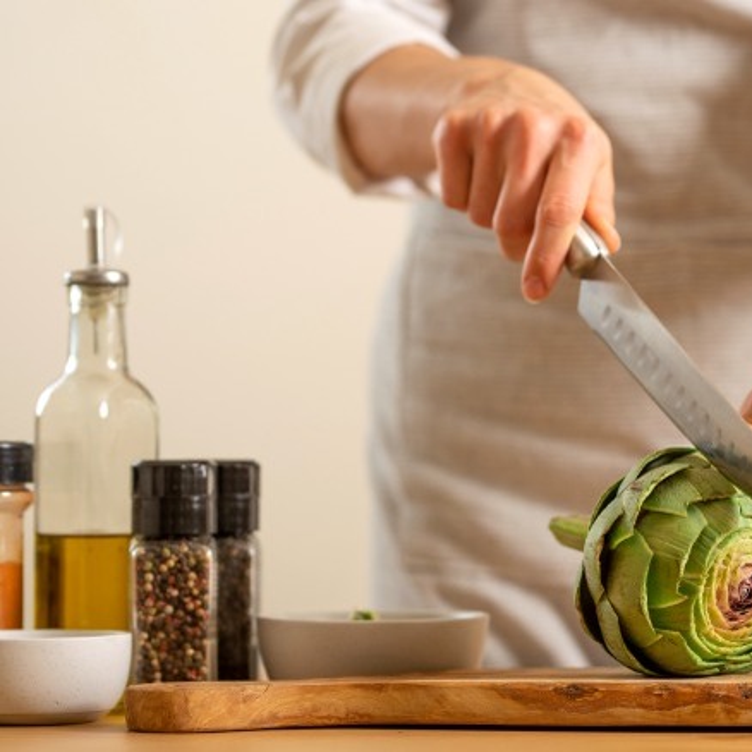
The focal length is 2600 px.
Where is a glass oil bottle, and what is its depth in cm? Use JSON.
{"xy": [91, 452], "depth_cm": 137.0}
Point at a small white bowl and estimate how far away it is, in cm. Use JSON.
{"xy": [371, 642], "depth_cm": 132.8}
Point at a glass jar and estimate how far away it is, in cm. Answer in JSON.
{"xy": [174, 572], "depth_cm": 130.9}
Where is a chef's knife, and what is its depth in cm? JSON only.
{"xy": [670, 371], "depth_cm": 129.9}
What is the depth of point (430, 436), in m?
1.773
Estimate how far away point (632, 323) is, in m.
1.326
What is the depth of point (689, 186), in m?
1.726
